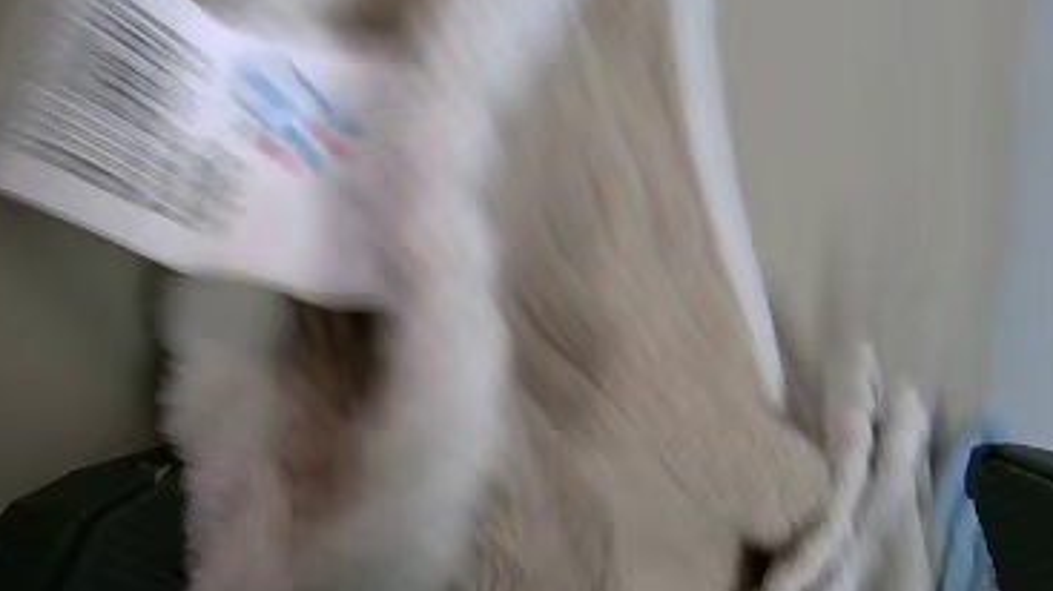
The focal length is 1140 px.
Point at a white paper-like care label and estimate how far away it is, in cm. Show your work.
Position in the image: (205, 142)
Opposite edges: (3, 38), (365, 197)
Apparent span = sqrt((365 - 3)**2 + (197 - 38)**2) = 395 px
Actual span ~ 3.0 cm
Distance from the camera = focal length * actual span / apparent span = 1140 * 3.0 / 395 = 8.7 cm
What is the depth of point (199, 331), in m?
0.09
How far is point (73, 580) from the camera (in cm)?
7.1
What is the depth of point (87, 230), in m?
0.09
